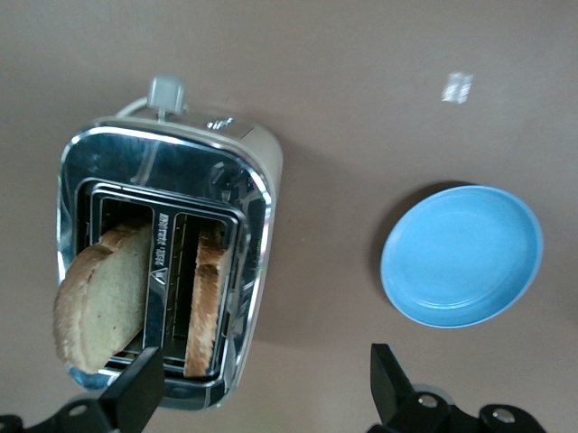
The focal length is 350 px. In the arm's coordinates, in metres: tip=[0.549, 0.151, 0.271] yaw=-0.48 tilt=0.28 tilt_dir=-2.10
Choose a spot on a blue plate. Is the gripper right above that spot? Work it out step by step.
Blue plate: at (462, 256)
Spot straight below the gripper: (285, 188)
Gap right in the image ≈ 0.227 m
Gap up in the image ≈ -0.095 m
Image right, in the arm's axes = (cos(yaw), sin(yaw)) = (cos(-0.48), sin(-0.48)) = (0.887, -0.462)
Image up, in the arm's axes = (-sin(yaw), cos(yaw)) = (0.462, 0.887)
Move = gap right * image right + gap up * image up = 0.227 * (0.887, -0.462) + (-0.095) * (0.462, 0.887) = (0.157, -0.189) m
Target = tip + move = (0.549, 0.151) + (0.157, -0.189) = (0.706, -0.038) m
Distance to move = sqrt(0.157^2 + (-0.189)^2) = 0.246 m
Lined up (within 0.02 m)? 0.246 >= 0.02, so no
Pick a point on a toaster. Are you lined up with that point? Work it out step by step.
Toaster: at (175, 166)
Spot straight below the gripper: (285, 188)
Gap right in the image ≈ -0.066 m
Gap up in the image ≈ 0.069 m
Image right, in the arm's axes = (cos(yaw), sin(yaw)) = (cos(-0.48), sin(-0.48)) = (0.887, -0.462)
Image up, in the arm's axes = (-sin(yaw), cos(yaw)) = (0.462, 0.887)
Move = gap right * image right + gap up * image up = -0.066 * (0.887, -0.462) + 0.069 * (0.462, 0.887) = (-0.027, 0.092) m
Target = tip + move = (0.549, 0.151) + (-0.027, 0.092) = (0.522, 0.243) m
Distance to move = sqrt((-0.027)^2 + 0.092^2) = 0.096 m
Lined up (within 0.02 m)? 0.096 >= 0.02, so no
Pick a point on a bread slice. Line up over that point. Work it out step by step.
Bread slice: at (101, 298)
Spot straight below the gripper: (285, 188)
Gap right in the image ≈ -0.123 m
Gap up in the image ≈ -0.018 m
Image right, in the arm's axes = (cos(yaw), sin(yaw)) = (cos(-0.48), sin(-0.48)) = (0.887, -0.462)
Image up, in the arm's axes = (-sin(yaw), cos(yaw)) = (0.462, 0.887)
Move = gap right * image right + gap up * image up = -0.123 * (0.887, -0.462) + (-0.018) * (0.462, 0.887) = (-0.117, 0.041) m
Target = tip + move = (0.549, 0.151) + (-0.117, 0.041) = (0.432, 0.192) m
Distance to move = sqrt((-0.117)^2 + 0.041^2) = 0.124 m
Lined up already (within 0.02 m)? 0.124 >= 0.02, so no
